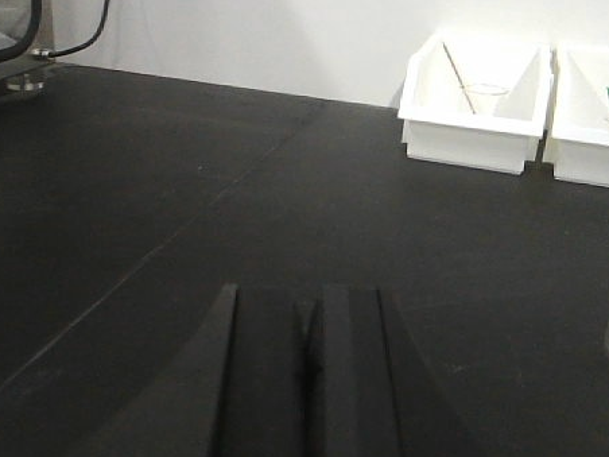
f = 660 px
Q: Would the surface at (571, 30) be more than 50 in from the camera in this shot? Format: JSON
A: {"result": false}
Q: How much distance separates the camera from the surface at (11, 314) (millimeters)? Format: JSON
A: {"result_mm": 451}
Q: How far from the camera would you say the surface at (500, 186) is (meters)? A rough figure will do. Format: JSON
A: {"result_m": 0.70}
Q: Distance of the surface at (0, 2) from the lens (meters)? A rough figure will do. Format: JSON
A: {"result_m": 0.85}
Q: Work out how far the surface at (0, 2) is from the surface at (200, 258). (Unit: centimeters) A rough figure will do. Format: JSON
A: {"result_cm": 55}
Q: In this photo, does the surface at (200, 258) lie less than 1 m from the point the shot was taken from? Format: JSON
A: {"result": true}
